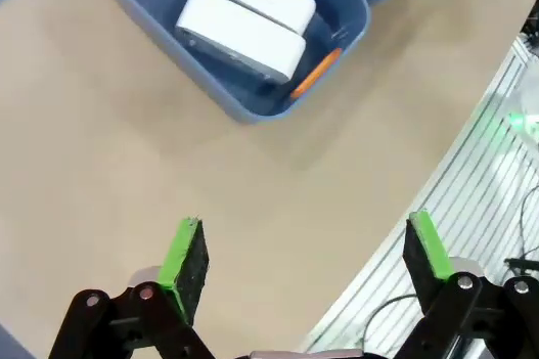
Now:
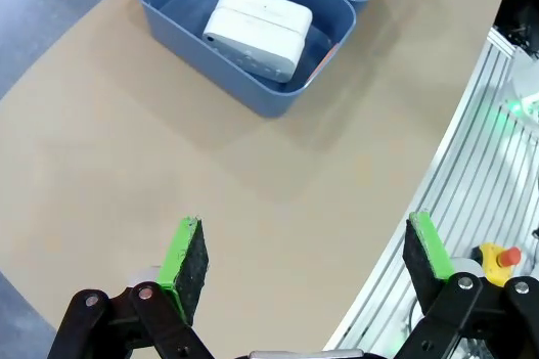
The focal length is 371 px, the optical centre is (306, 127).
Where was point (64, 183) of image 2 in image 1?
[8, 175]
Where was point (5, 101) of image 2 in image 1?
out of view
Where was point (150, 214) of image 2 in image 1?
[98, 222]
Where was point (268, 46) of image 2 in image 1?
[253, 45]
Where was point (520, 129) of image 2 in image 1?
[517, 146]
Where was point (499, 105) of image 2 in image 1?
[502, 117]
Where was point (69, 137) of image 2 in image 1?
[13, 121]
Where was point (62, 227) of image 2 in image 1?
[6, 225]
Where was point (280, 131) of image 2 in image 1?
[255, 140]
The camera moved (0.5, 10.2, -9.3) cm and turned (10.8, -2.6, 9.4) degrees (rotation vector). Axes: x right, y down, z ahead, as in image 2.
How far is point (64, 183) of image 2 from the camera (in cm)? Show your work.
Same point in image 1: (8, 175)
Lens distortion: too large to triangulate
Depth ≈ 42.6 cm
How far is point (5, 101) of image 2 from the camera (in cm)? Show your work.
Same point in image 1: out of view, so can't triangulate
Depth ≈ 43.2 cm
